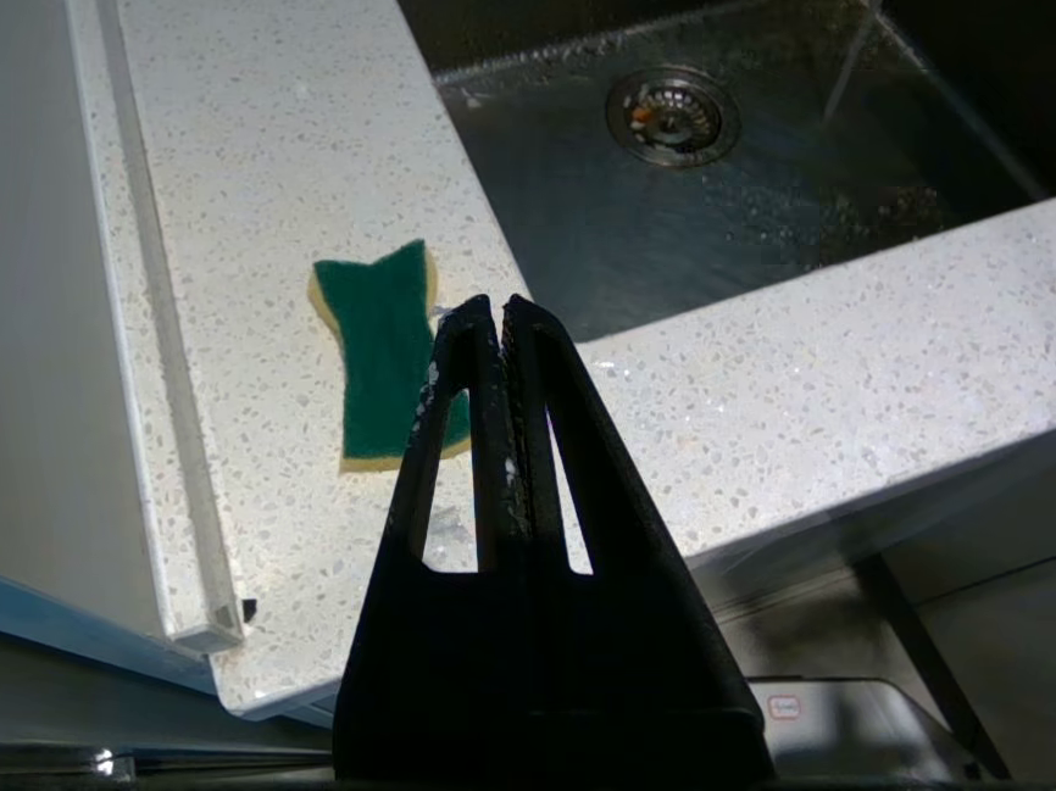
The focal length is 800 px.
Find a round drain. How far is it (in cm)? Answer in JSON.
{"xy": [670, 106], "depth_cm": 71.2}
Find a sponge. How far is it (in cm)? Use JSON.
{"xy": [372, 299], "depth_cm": 35.0}
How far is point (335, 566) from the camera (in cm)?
30.1
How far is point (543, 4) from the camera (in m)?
0.704
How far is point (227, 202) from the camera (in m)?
0.378
